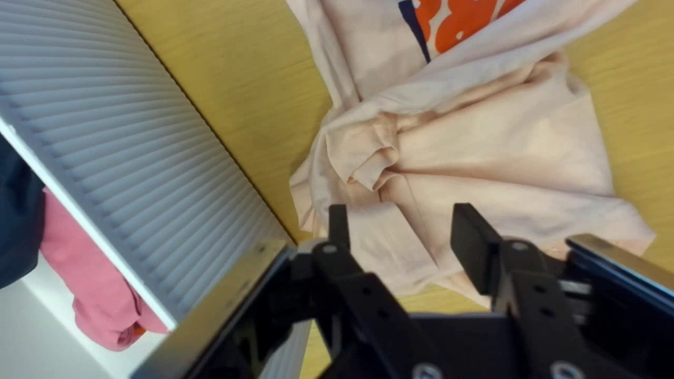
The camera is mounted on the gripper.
Question: From the camera's viewpoint, is pixel [148, 91] closer in than pixel [370, 301]?
Answer: No

Question: Depth ordering question: pixel [556, 297] in front of pixel [201, 295] relative to the camera?
Answer: Yes

Question: Estimate how far from the lens pixel [56, 16] is. Use centimeters. Reply in plain English.
Answer: The distance from the camera to pixel [56, 16] comes out to 21.6 centimeters.

Question: How far is pixel [27, 225] to pixel [227, 247]? Use centimeters. Reply in plain English.
Answer: Taking depth into account, pixel [27, 225] and pixel [227, 247] are 13.8 centimeters apart.

Question: How far is pixel [227, 247] from where the picture was taken? Use centimeters. Reply in plain English.
Answer: From where the picture was taken, pixel [227, 247] is about 23.1 centimeters away.

Question: Find the distance between pixel [27, 225] and the camera. Use centimeters. Reply in plain English.
Answer: Pixel [27, 225] lies at roughly 25.2 centimeters from the camera.

